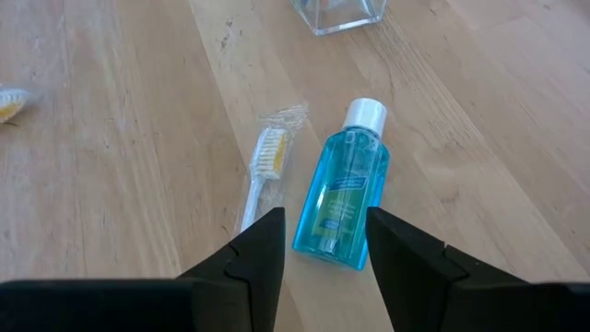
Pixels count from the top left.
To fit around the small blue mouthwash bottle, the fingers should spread 3.5 centimeters.
